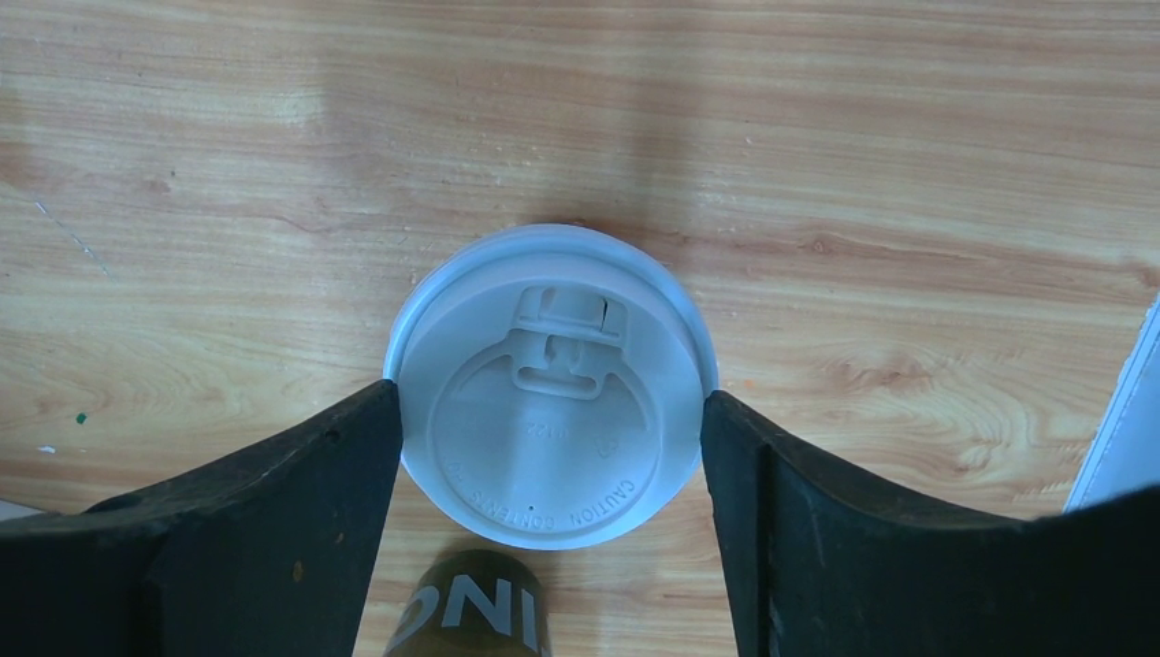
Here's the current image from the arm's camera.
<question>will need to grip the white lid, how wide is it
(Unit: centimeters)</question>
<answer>About 7.8 cm across.</answer>
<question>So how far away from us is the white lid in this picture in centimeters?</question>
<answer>It's about 14.0 cm away.</answer>
